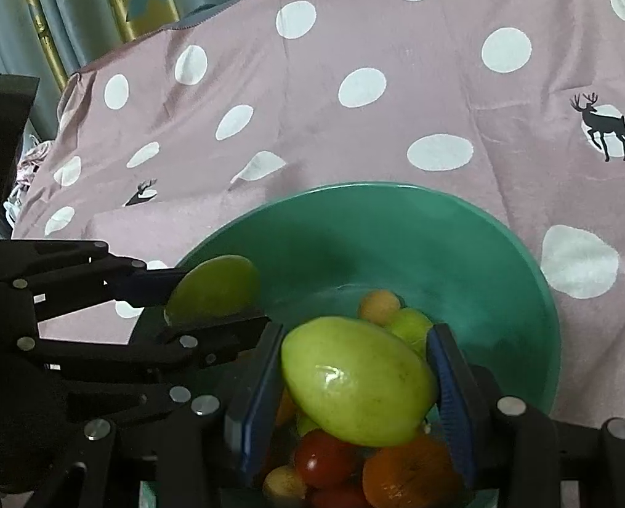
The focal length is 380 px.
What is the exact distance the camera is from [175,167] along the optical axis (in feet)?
1.74

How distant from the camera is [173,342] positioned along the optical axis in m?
0.13

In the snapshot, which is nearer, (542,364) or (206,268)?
(542,364)

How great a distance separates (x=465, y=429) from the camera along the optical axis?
70 mm

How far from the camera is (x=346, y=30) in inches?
19.48

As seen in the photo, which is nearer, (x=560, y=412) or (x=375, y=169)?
(x=560, y=412)

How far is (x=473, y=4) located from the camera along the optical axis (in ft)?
1.31

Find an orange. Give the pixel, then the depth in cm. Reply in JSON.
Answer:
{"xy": [409, 471], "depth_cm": 13.6}

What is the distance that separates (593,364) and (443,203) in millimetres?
133

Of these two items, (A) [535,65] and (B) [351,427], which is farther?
(A) [535,65]

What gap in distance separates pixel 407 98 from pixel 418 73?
0.155 feet

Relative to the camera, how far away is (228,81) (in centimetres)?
57.8

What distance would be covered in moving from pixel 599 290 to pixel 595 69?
290 mm

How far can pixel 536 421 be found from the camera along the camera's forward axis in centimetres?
6.3

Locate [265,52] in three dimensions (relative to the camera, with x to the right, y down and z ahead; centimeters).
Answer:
(-8.4, -32.1, 54.5)

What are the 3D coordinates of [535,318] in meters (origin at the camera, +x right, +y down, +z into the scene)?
(0.091, 0.028, 0.135)

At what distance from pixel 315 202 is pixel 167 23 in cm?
104.7

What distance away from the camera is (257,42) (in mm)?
546
